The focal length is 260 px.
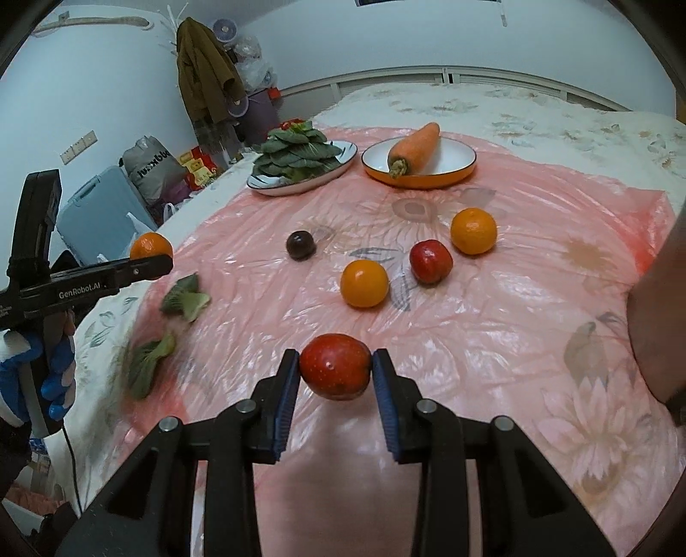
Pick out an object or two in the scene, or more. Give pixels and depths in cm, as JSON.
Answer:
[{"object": "red apple", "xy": [335, 372], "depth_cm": 10.5}, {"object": "thin pink plastic sheet", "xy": [493, 317], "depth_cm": 16.6}, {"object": "glazed orange-rimmed dish", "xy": [455, 172], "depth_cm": 28.1}]

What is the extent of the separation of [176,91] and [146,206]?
0.86 metres

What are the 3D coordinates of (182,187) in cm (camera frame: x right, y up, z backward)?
(-91.5, 60.2, -131.2)

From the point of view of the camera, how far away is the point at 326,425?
0.482ft

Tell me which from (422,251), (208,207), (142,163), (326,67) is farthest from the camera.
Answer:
(326,67)

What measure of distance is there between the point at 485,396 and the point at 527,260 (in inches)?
5.27

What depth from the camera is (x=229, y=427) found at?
66 millimetres

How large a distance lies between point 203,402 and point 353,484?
5.14 inches

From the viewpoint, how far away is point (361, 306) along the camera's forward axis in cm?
20.2

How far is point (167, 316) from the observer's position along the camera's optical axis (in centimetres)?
24.7

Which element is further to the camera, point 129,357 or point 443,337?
point 129,357

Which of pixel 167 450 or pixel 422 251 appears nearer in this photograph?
pixel 167 450

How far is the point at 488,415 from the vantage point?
12.3cm

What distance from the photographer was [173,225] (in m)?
0.45

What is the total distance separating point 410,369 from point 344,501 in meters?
0.09

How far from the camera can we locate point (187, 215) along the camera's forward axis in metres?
0.45

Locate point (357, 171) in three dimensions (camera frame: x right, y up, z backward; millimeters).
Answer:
(33, 172, -363)

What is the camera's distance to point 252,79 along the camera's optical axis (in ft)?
4.72
